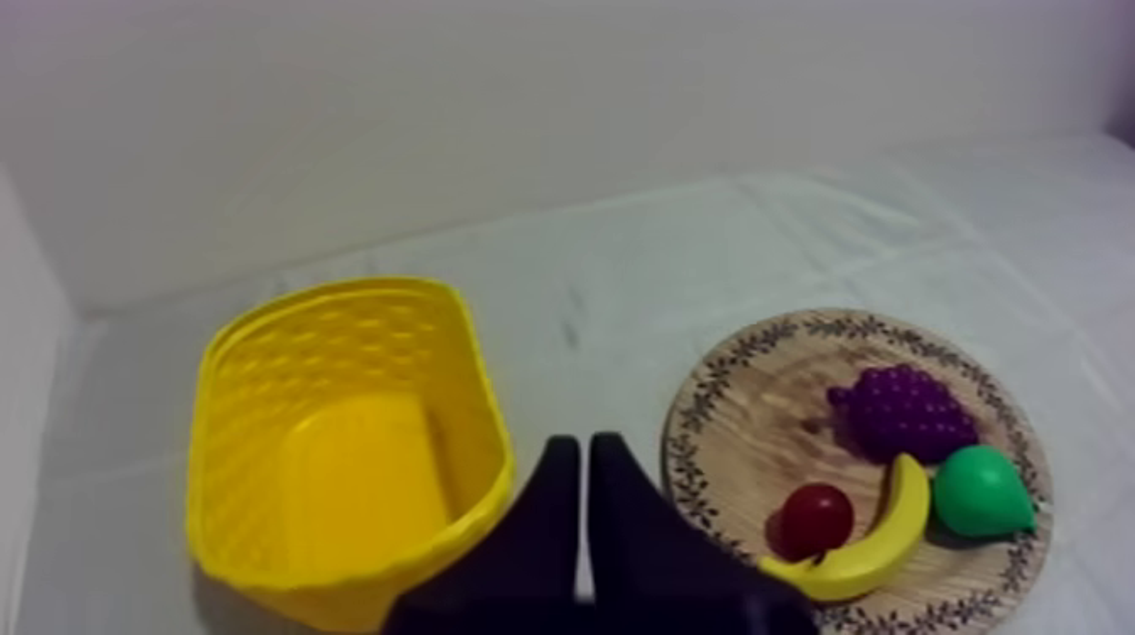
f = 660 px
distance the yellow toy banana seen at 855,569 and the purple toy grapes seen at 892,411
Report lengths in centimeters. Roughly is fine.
13 centimeters
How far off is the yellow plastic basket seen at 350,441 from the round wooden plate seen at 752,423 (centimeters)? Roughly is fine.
31 centimeters
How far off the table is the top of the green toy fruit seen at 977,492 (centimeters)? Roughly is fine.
6 centimeters
